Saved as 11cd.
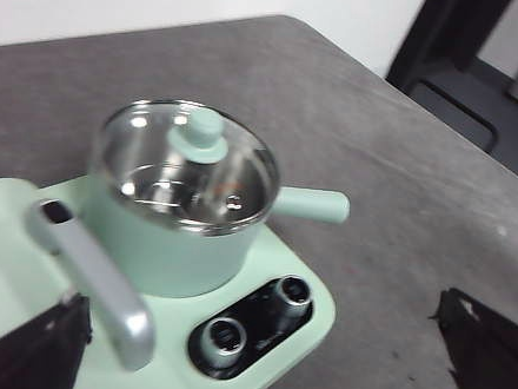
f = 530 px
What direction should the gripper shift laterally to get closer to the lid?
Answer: left
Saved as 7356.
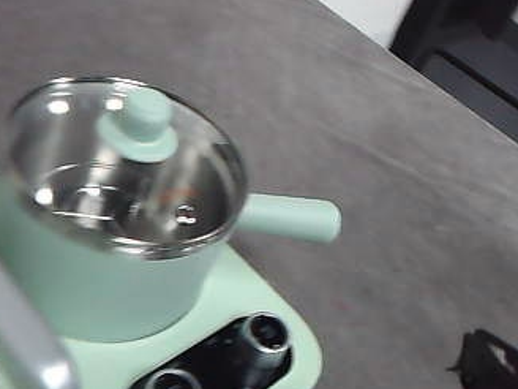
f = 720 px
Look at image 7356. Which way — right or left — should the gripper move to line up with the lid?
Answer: left
